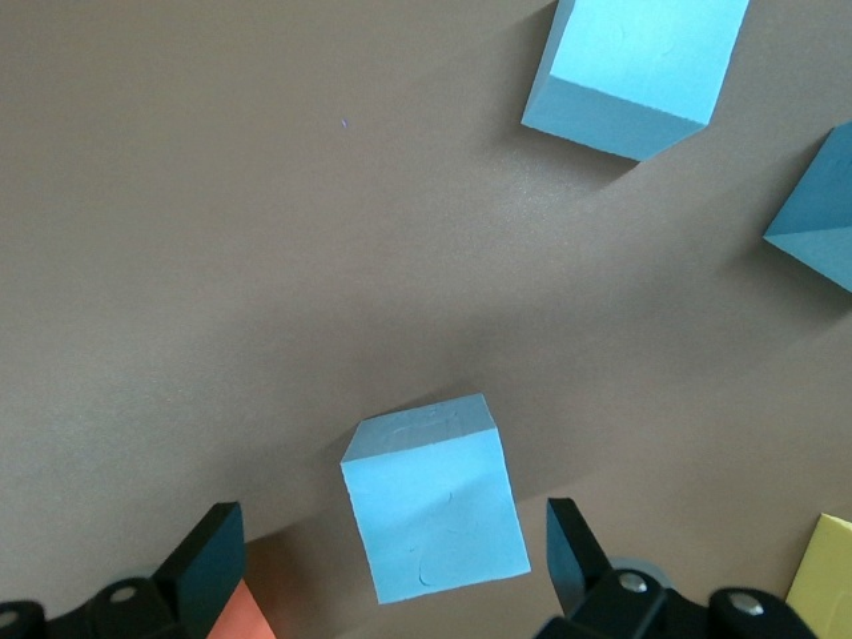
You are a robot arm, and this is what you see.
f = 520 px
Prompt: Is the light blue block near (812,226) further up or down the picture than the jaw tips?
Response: up

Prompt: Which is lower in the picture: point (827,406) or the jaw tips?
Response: the jaw tips

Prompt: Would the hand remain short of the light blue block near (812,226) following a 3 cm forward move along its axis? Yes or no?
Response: yes

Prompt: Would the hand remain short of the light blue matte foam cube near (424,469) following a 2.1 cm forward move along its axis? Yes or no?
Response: yes

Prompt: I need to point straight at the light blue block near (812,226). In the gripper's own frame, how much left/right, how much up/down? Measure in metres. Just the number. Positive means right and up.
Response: (0.172, 0.093)

